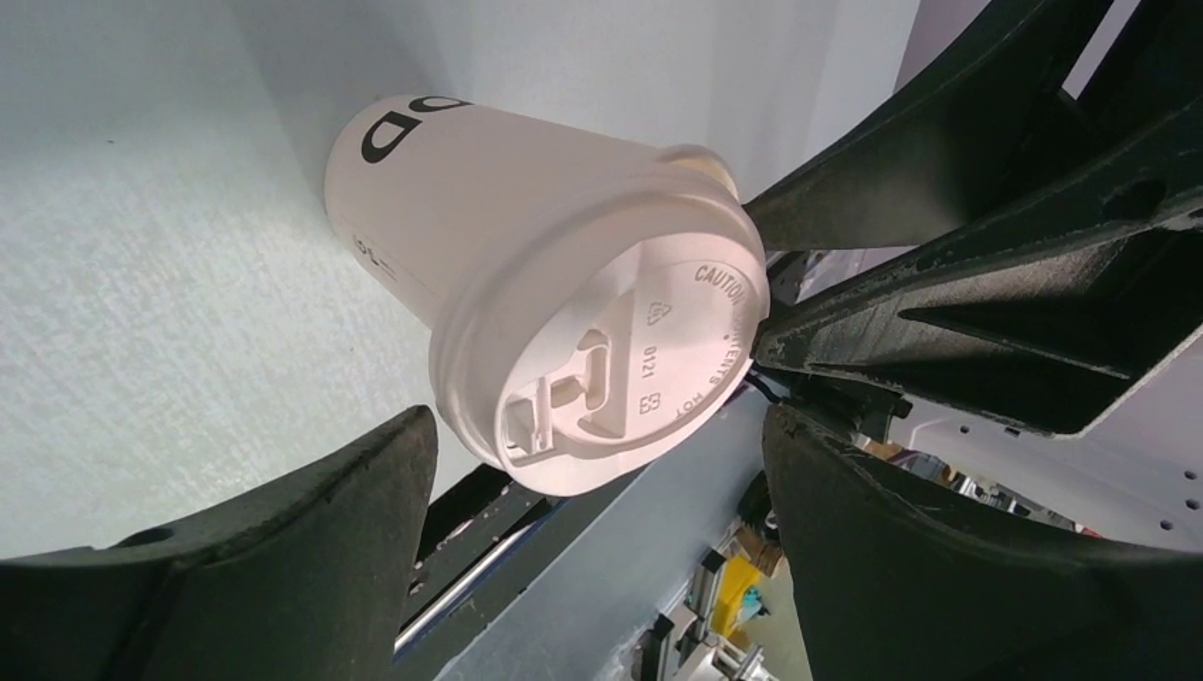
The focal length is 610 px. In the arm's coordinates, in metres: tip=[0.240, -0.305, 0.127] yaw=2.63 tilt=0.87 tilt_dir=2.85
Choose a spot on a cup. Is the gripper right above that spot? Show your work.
Cup: at (562, 240)
Going straight down, the gripper lands at: (598, 415)
Offset right in the image ≈ -0.003 m
Offset up in the image ≈ 0.048 m
Image right, in the arm's axes = (cos(yaw), sin(yaw)) = (cos(2.63), sin(2.63)) = (-0.872, 0.490)
Image up, in the arm's axes = (-sin(yaw), cos(yaw)) = (-0.490, -0.872)
Move = offset right × image right + offset up × image up = -0.003 × (-0.872, 0.490) + 0.048 × (-0.490, -0.872) = (-0.021, -0.043) m
Target = tip + move = (0.240, -0.305) + (-0.021, -0.043) = (0.219, -0.348) m
Distance to move = √((-0.021)² + (-0.043)²) = 0.048 m
Lined up (within 0.02 m)? 0.048 ≥ 0.02, so no
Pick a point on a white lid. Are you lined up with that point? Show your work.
White lid: at (590, 344)
Going straight down, the gripper lands at: (598, 415)
Offset right in the image ≈ 0.000 m
Offset up in the image ≈ 0.023 m
Image right, in the arm's axes = (cos(yaw), sin(yaw)) = (cos(2.63), sin(2.63)) = (-0.872, 0.490)
Image up, in the arm's axes = (-sin(yaw), cos(yaw)) = (-0.490, -0.872)
Move = offset right × image right + offset up × image up = 0.000 × (-0.872, 0.490) + 0.023 × (-0.490, -0.872) = (-0.011, -0.020) m
Target = tip + move = (0.240, -0.305) + (-0.011, -0.020) = (0.229, -0.325) m
Distance to move = √((-0.011)² + (-0.020)²) = 0.023 m
Lined up (within 0.02 m)? 0.023 ≥ 0.02, so no
